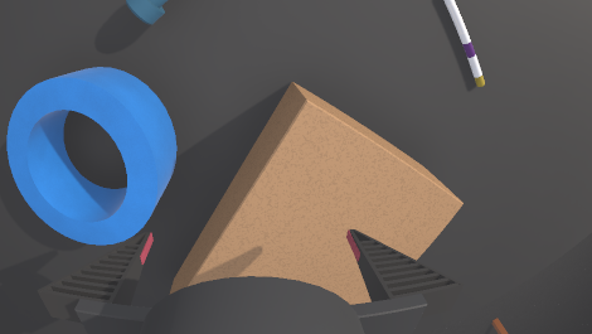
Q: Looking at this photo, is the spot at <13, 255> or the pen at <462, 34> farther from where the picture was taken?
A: spot at <13, 255>
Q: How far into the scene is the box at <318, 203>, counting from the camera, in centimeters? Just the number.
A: 16.6
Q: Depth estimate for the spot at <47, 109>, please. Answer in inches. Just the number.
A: 5.3
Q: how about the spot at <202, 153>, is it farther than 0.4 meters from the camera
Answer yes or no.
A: No.
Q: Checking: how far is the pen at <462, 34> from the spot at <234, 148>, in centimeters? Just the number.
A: 18.5
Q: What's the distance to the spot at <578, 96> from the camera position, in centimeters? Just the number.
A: 23.3
